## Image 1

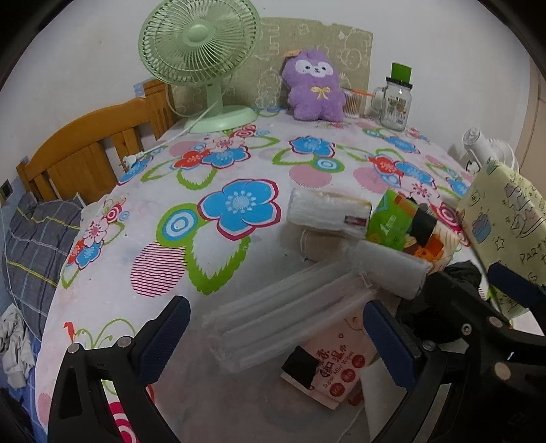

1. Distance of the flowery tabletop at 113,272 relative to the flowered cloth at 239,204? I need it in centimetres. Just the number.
14.5
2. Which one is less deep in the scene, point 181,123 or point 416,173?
point 416,173
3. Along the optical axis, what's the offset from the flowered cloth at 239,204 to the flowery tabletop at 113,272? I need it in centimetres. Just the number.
-5.9
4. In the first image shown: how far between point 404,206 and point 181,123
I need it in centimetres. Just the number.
54.2
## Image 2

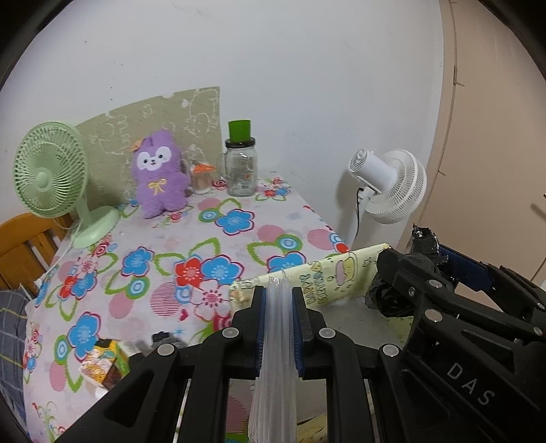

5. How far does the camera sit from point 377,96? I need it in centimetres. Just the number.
59.9
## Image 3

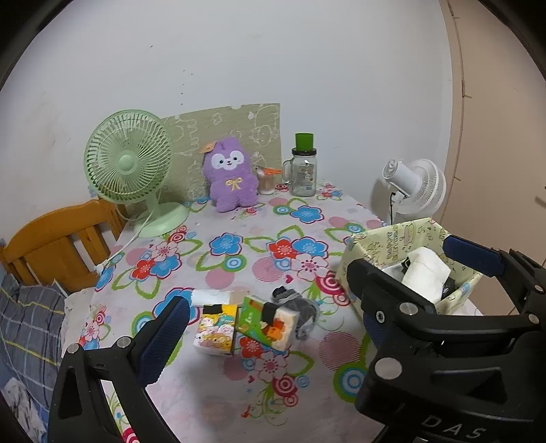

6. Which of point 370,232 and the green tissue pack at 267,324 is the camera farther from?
point 370,232
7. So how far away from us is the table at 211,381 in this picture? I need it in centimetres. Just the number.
20.8
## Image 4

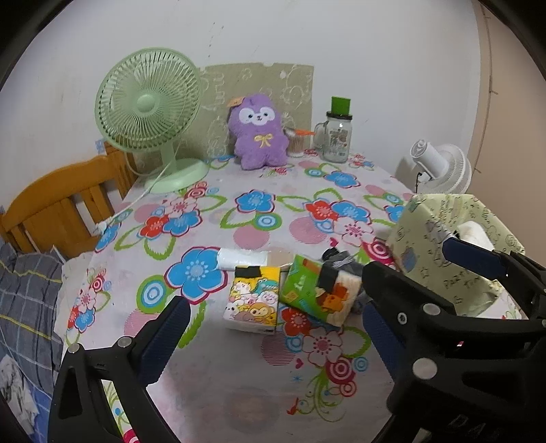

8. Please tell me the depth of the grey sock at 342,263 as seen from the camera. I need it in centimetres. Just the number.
22.1
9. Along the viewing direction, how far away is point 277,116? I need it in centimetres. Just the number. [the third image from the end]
55.5
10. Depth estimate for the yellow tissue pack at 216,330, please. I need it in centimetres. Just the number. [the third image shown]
24.5
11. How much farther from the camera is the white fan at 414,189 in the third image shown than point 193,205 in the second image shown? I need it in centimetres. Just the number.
20.2
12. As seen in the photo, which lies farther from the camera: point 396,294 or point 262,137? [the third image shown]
point 262,137
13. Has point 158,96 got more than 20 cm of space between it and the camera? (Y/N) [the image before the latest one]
Y
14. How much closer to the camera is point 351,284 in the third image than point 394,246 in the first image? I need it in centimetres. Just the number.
3.4
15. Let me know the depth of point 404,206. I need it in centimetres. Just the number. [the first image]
13.3
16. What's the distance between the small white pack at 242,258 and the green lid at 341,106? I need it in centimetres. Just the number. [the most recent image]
45.9
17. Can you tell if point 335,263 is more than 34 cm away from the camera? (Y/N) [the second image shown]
N
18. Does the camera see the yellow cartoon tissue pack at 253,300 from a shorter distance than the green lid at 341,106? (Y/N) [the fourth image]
Y
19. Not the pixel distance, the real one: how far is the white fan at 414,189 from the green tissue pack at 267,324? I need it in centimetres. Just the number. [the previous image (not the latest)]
78.4
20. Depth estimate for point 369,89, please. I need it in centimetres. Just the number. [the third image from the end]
57.1
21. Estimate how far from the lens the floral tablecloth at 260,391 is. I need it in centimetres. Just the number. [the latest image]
15.1
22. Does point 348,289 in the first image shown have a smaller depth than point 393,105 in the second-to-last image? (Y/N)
Y
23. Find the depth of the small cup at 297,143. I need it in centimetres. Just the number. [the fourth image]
54.0
